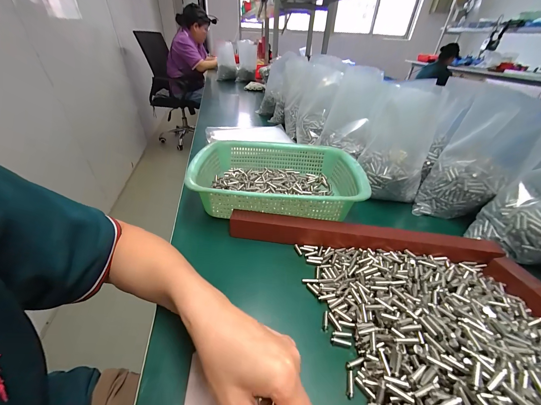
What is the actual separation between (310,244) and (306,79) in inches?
22.32

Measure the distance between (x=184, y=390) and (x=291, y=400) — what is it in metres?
0.108

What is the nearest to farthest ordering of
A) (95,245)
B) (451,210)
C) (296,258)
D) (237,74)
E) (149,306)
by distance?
(95,245) → (296,258) → (451,210) → (149,306) → (237,74)

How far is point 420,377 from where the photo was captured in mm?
197

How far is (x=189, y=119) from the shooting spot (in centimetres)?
258.7

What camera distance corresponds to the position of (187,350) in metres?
0.228

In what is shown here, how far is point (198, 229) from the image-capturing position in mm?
391

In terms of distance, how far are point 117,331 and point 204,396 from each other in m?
0.521

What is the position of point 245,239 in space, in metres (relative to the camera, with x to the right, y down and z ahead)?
(-0.040, 0.060, 0.371)

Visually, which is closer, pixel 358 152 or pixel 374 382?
pixel 374 382

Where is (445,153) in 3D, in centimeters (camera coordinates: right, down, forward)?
(34.1, -9.6, 44.8)

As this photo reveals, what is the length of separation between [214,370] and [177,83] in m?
2.349

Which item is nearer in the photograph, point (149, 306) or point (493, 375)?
point (493, 375)

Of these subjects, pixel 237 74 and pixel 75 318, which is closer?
pixel 75 318

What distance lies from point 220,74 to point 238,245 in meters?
1.645

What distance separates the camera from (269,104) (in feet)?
3.062

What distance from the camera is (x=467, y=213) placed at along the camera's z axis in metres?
0.428

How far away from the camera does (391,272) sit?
29.5cm

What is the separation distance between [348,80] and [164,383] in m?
0.616

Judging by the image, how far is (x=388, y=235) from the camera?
345 millimetres

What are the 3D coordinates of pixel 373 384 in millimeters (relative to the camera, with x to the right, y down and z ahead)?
(94, 166, 210)

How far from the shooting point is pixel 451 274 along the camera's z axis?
30.1 centimetres

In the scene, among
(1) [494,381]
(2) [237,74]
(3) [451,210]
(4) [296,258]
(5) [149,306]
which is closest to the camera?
(1) [494,381]
